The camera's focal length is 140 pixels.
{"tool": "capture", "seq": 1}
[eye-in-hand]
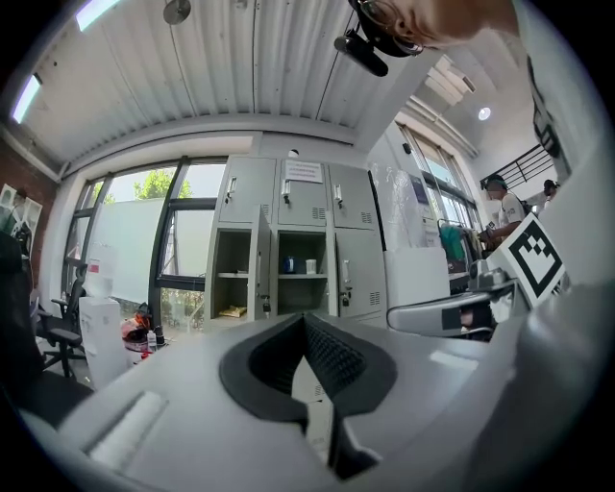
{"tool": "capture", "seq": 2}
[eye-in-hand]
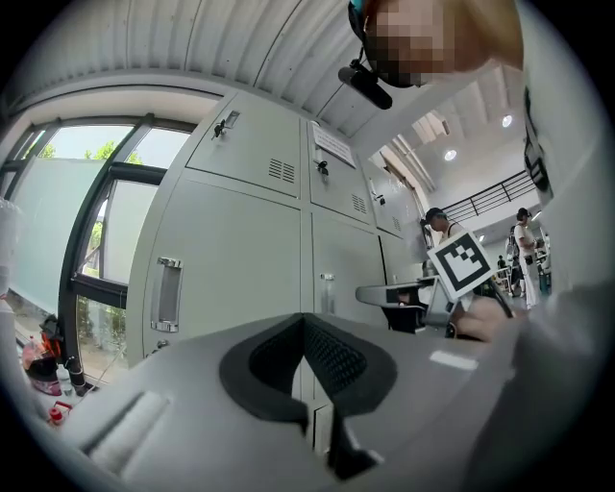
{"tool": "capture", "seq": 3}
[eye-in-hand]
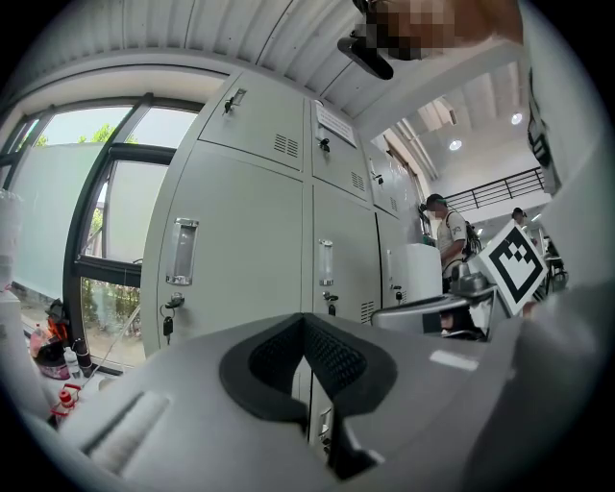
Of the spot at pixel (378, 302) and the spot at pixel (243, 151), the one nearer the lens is the spot at pixel (243, 151).
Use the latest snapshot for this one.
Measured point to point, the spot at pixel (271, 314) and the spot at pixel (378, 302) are 355 millimetres apart.
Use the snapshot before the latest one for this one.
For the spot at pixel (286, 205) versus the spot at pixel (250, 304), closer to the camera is the spot at pixel (250, 304).
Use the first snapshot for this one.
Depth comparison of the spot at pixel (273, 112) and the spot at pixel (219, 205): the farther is the spot at pixel (273, 112).
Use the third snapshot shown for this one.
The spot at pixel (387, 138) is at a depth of 3612 millimetres.
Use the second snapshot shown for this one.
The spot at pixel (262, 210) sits 278 millimetres from the camera.
